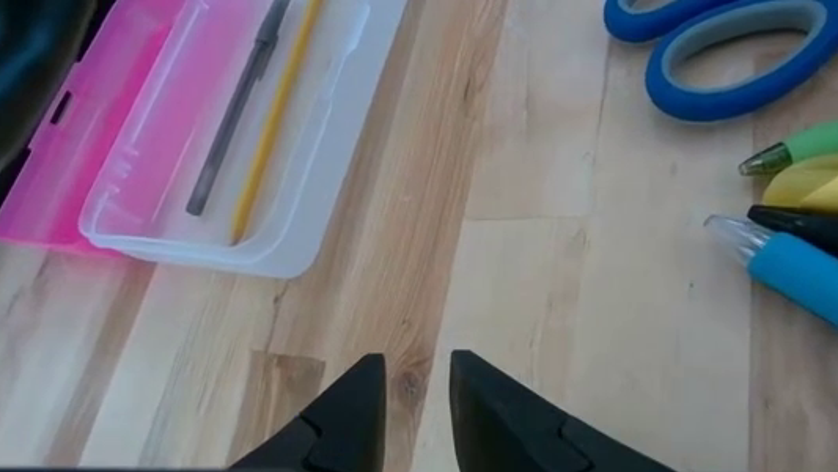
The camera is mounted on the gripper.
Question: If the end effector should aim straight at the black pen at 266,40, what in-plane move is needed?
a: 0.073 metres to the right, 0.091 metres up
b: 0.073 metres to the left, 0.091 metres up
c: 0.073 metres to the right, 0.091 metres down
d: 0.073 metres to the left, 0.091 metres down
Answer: b: 0.073 metres to the left, 0.091 metres up

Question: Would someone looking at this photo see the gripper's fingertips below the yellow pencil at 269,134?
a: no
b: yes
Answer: b: yes

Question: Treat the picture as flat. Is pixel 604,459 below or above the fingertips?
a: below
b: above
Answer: a: below

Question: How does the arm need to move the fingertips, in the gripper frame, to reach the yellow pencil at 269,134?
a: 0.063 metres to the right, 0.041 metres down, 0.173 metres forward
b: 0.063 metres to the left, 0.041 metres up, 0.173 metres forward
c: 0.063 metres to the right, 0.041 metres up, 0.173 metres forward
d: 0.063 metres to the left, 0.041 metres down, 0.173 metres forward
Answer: b: 0.063 metres to the left, 0.041 metres up, 0.173 metres forward

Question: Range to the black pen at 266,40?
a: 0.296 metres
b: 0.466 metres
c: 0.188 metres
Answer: a: 0.296 metres

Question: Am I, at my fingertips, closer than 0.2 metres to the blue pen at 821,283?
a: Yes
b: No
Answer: a: Yes

